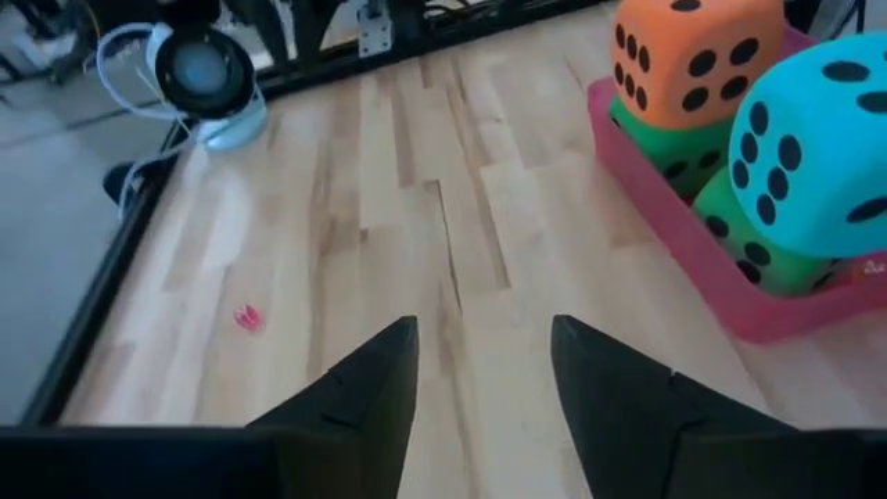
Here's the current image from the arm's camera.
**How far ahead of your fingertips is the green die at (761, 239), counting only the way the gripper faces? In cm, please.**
15.3

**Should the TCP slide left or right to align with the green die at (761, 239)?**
right

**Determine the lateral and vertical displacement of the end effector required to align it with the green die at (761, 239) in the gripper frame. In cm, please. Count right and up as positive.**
[17.4, -2.6]

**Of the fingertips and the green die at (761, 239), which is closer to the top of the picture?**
the green die at (761, 239)

